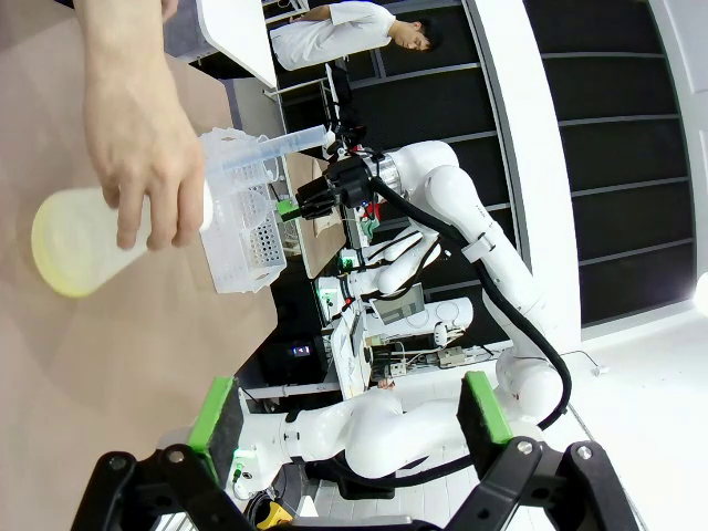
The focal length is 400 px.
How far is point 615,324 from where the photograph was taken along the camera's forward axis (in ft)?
14.072

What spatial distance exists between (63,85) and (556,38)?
4997mm

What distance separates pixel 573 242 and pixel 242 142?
4.401 meters

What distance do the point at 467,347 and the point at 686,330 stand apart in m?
2.931

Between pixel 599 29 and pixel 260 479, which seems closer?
pixel 260 479

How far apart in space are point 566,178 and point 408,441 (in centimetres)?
435.1

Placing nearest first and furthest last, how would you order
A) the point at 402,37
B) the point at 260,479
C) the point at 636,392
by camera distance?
the point at 260,479
the point at 402,37
the point at 636,392

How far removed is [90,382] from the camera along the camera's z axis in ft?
1.141

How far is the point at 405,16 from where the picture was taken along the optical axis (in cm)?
442.0

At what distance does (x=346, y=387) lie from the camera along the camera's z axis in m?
1.942

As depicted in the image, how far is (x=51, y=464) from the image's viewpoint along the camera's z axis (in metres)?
0.263

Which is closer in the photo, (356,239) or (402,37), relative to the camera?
(402,37)

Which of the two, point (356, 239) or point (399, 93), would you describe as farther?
point (399, 93)

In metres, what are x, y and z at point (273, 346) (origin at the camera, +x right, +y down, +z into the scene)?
(-0.555, 0.522, 2.752)

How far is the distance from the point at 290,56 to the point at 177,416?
2.243 m

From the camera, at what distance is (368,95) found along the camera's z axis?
4418 mm

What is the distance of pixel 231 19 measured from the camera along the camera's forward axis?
949 millimetres

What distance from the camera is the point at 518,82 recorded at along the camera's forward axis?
12.579ft

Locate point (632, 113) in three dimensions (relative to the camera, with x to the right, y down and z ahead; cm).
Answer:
(339.5, -193.5, 375.0)

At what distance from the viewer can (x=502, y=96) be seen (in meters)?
3.898

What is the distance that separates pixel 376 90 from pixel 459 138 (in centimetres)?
113.1

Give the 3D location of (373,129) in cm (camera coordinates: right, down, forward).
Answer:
(24.3, -167.4, 449.8)

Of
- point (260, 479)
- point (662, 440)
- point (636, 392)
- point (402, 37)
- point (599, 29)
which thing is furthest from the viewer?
point (599, 29)
